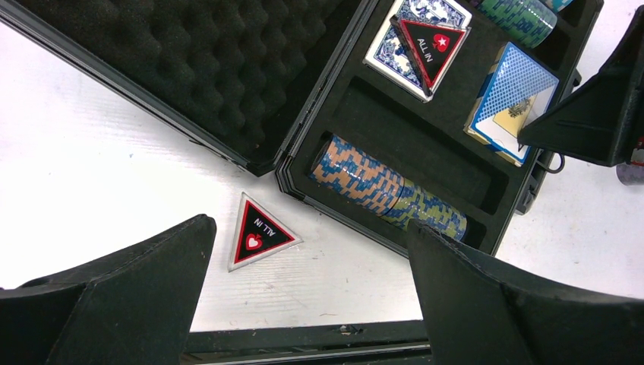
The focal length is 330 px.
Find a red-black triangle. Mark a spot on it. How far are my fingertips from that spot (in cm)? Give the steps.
Where the fingertips would meet: at (308, 224), depth: about 14.9 cm
Red-black triangle: at (264, 236), depth: about 29.8 cm
Ahead = object depth - fingertip depth = 29.8 - 14.9 = 14.9 cm
Right of the fingertips: about -4.5 cm
Down from the fingertips: about 2.8 cm
Distance = sqrt(ahead^2 + right^2 + down^2) = sqrt(14.9^2 + (-4.5)^2 + 2.8^2) = 15.8 cm
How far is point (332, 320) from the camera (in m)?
0.318
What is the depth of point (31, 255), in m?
0.256
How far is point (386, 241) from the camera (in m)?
0.274
